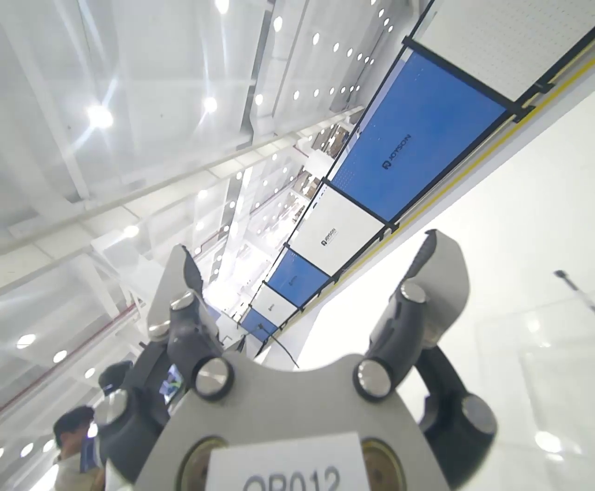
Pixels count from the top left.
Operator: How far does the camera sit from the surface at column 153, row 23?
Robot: 4.02 m
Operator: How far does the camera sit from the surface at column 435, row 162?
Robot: 2.09 m
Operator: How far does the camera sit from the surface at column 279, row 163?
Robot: 8.89 m
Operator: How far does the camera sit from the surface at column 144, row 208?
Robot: 5.36 m
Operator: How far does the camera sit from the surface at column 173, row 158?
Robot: 5.91 m
